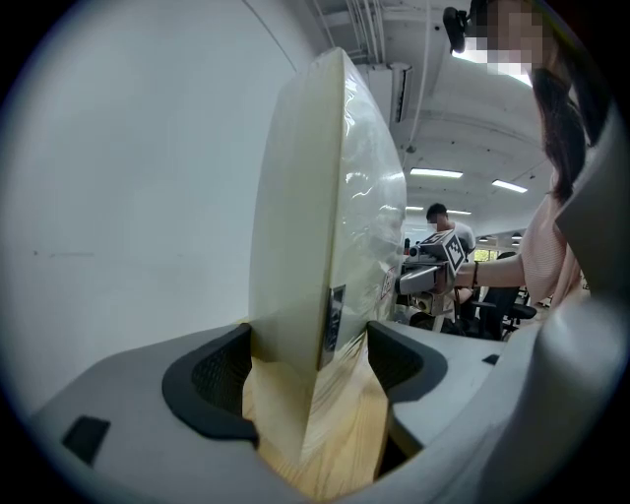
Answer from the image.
the surface at column 280, row 265 camera range = 0.083 m
more distant: the surface at column 304, row 359 or the surface at column 196, row 192 = The surface at column 196, row 192
depth reading for the surface at column 272, row 224 = 0.086 m
farther item, the surface at column 420, row 197 vs the surface at column 326, row 251 = The surface at column 420, row 197
the surface at column 303, row 315 depth value = 0.078 m
